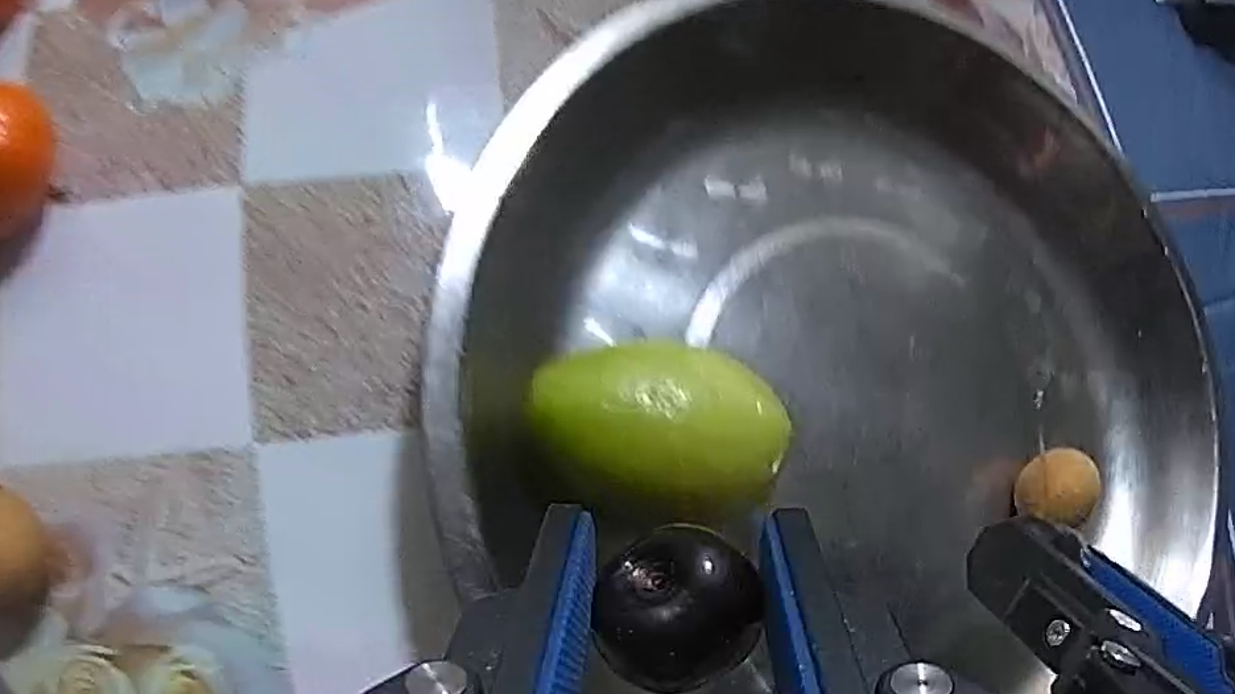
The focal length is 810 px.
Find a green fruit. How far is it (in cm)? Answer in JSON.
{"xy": [649, 420], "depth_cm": 15.4}
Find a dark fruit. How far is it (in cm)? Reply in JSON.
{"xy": [678, 604], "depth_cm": 11.2}
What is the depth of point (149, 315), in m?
0.16
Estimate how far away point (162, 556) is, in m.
0.14
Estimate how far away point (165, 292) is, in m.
0.16
